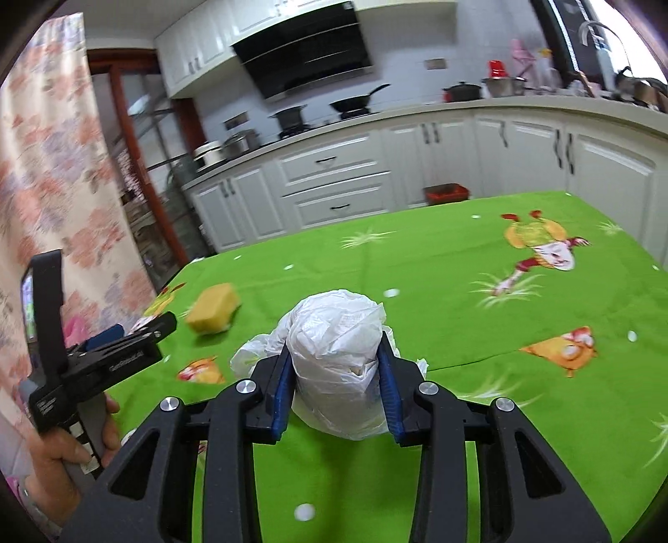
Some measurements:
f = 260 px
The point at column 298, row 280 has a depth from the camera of 311 millimeters.
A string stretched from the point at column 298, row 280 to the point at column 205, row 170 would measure 1935 millimeters.
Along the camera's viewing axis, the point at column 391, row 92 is 1581 millimeters out.
